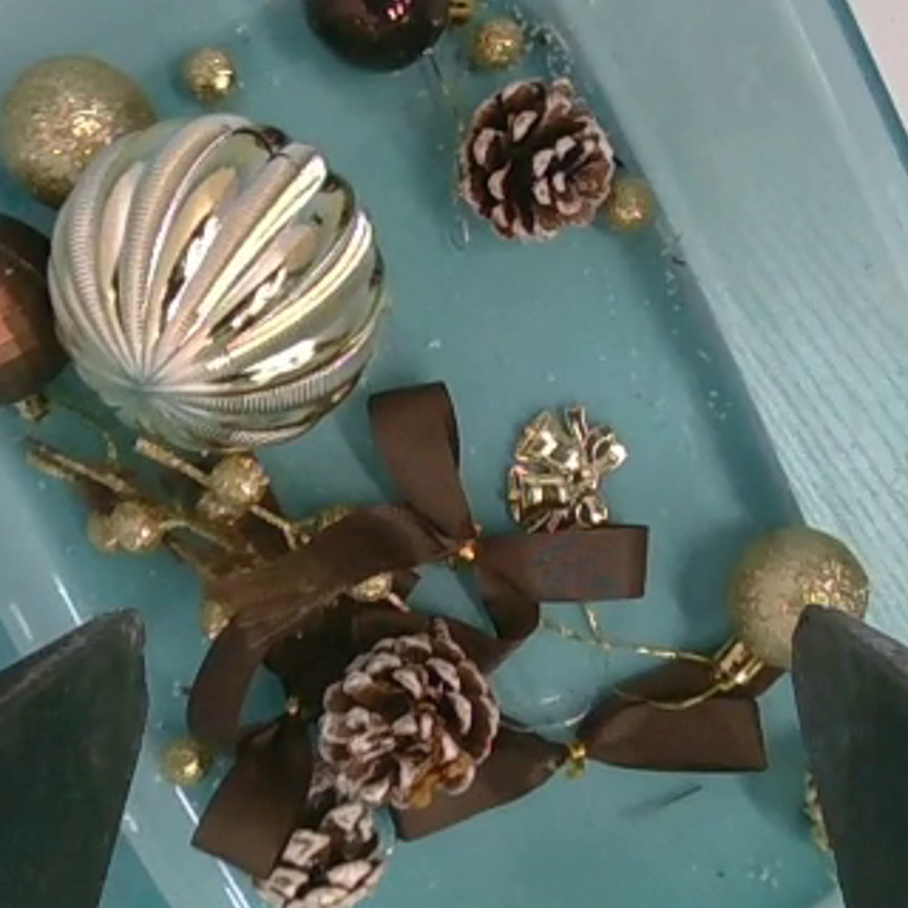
Query: Sliding the frosted pinecone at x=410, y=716 away from the gold glitter ball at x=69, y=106? Push it left or right, as the camera sees it?
Result: Right
Query: If someone blew on the gold glitter ball from the side facing away from the middle of the photo, which way would it drift in the image, left or right?
Result: Right
